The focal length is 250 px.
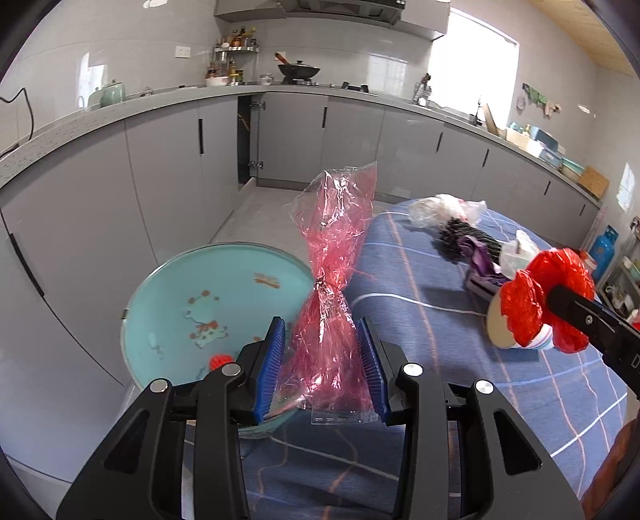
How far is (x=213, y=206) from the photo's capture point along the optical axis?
3.531ft

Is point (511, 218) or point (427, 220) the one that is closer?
point (427, 220)

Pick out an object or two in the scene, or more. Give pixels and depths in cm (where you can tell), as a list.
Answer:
- pink cellophane wrapper [331,280]: 11.7 cm
- round turquoise bin [192,288]: 29.4 cm
- tabletop [400,280]: 24.4 cm
- small red scrap [221,361]

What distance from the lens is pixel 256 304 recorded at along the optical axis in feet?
1.119

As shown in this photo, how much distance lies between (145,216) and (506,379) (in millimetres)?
848

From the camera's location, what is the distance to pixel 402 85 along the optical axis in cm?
162.2

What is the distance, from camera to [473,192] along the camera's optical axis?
5.368 feet

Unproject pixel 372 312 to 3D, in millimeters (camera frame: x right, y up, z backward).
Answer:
(45, -42, -206)

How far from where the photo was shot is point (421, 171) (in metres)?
1.599

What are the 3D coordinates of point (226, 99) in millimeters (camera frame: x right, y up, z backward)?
(-426, 743, -884)

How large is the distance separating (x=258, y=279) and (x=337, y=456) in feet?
0.765

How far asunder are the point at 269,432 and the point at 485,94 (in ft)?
8.904

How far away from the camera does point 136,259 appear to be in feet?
1.889

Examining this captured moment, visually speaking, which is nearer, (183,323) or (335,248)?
(335,248)

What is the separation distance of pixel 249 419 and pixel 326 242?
87 mm

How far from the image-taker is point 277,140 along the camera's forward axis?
153.6 centimetres

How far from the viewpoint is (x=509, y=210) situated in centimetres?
166.8

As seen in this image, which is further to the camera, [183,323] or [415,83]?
[415,83]
